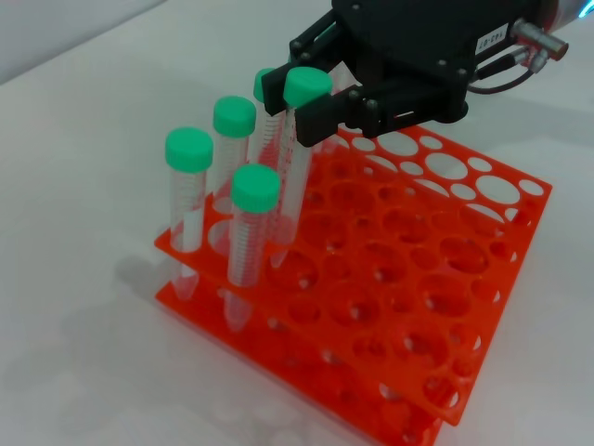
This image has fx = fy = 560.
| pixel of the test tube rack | (483, 308) |
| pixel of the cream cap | can't see any cream cap |
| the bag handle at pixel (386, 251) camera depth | not in this picture |
